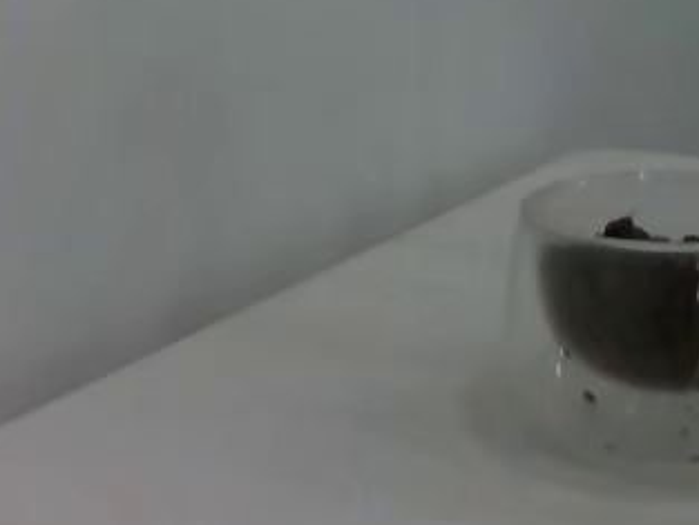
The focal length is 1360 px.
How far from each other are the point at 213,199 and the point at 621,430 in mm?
219

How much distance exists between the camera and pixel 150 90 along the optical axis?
0.578m

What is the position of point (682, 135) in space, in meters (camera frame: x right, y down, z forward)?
(0.251, -0.097, 1.059)

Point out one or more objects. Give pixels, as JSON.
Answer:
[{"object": "glass", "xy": [682, 320]}]

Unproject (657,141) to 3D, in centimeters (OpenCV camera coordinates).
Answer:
(22.6, -9.0, 102.7)

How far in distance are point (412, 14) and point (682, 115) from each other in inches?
15.01

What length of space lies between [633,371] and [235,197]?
219 millimetres

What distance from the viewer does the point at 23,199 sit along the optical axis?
52.8 centimetres

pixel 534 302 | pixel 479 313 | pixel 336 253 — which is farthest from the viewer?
pixel 336 253

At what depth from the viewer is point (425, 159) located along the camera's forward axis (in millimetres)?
775

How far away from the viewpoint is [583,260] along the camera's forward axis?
0.498 meters

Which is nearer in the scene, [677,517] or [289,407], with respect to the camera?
[677,517]

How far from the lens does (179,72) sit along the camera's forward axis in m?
0.591

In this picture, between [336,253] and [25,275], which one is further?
[336,253]

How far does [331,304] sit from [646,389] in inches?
7.29

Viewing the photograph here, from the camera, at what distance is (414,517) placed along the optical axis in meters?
0.463

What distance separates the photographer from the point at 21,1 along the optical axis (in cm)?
50.8

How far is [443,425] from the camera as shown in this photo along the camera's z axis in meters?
0.528
